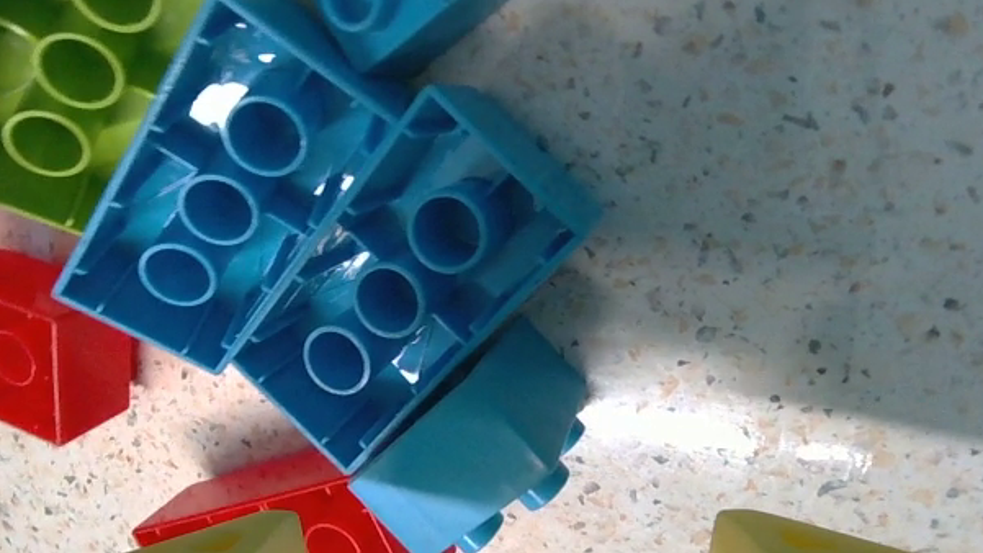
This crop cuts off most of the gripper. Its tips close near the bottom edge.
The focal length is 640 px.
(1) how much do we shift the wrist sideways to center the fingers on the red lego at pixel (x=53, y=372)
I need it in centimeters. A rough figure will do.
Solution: left: 10 centimeters
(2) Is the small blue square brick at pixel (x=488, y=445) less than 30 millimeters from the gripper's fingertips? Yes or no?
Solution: yes
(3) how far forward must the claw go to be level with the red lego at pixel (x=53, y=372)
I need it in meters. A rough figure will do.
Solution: 0.05 meters
